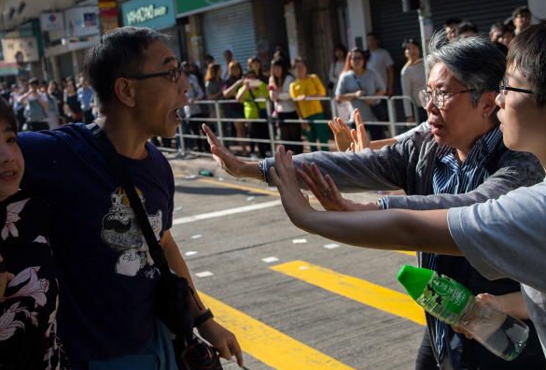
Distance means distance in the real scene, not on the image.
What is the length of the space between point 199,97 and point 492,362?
13.6 meters

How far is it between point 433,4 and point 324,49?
317 cm

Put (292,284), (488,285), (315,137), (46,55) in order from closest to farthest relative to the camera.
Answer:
(488,285) → (292,284) → (315,137) → (46,55)

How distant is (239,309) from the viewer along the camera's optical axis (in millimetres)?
6117

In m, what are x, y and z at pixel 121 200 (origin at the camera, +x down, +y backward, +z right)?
(0.05, -2.56, -0.48)

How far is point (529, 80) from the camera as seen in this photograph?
1736 millimetres

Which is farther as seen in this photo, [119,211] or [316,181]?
[119,211]

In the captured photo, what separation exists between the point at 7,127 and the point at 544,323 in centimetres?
143

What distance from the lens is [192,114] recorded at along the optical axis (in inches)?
625

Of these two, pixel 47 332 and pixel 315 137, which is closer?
pixel 47 332

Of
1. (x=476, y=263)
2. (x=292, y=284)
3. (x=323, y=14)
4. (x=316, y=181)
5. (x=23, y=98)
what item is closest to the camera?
(x=476, y=263)

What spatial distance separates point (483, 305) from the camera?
228 centimetres

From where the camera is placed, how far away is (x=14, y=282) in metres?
2.12

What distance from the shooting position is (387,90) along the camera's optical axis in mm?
12565

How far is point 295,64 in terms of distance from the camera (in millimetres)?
12350

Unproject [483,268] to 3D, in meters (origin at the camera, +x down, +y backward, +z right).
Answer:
(0.18, -1.73, 0.45)

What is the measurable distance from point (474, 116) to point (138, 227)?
1.12 m

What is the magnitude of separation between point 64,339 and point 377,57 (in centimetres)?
1082

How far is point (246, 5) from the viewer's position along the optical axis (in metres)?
19.2

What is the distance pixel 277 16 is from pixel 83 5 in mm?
13552

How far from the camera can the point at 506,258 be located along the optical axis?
64.8 inches

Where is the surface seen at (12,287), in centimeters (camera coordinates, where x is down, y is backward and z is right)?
(27, -212, -69)

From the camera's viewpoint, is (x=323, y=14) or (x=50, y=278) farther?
(x=323, y=14)
